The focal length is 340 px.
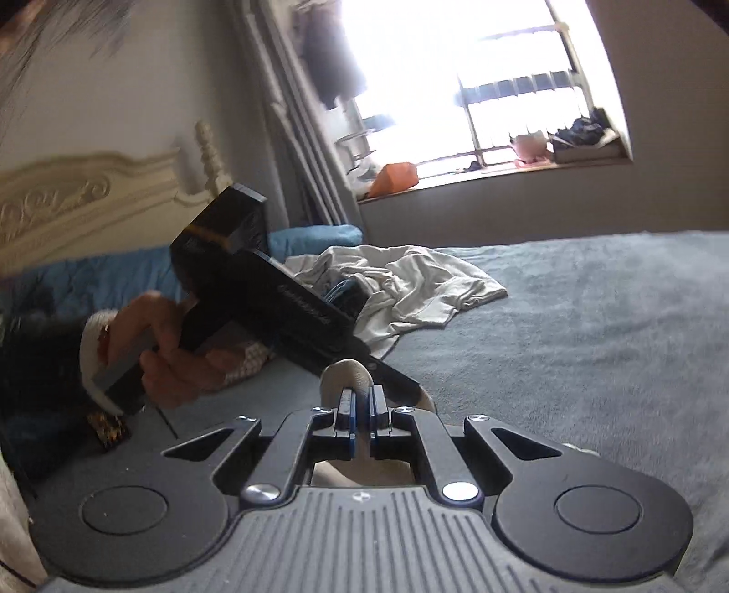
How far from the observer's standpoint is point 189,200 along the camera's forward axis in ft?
4.19

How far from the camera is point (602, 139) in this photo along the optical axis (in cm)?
111.9

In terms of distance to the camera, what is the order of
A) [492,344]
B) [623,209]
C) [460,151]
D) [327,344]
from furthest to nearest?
[460,151]
[623,209]
[492,344]
[327,344]

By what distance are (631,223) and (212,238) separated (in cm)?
154.4

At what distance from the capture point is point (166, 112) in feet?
3.85

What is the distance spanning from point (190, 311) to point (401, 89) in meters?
2.36

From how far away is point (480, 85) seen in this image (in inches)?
66.87

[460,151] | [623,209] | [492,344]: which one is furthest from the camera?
[460,151]

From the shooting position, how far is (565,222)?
4.089ft

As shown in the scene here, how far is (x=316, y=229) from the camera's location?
1.03 m

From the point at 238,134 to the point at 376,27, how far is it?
1282 millimetres

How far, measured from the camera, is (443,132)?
1.99 metres

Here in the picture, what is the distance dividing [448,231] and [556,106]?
1.13m

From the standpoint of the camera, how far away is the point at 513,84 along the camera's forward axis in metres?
1.58

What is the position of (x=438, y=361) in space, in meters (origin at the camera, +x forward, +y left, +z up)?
(0.463, -0.105, -0.067)

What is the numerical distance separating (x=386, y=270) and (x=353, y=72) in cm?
163.4

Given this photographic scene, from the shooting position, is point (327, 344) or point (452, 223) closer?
point (327, 344)

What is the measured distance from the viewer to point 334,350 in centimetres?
19.7

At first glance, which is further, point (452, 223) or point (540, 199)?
point (452, 223)

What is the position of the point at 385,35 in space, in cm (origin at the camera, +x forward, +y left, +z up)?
(174.4, -16.0, 188.7)

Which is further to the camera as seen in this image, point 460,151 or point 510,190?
point 460,151

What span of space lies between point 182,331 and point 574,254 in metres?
0.75

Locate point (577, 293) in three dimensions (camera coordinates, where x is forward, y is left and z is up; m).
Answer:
(0.498, -0.368, 0.035)
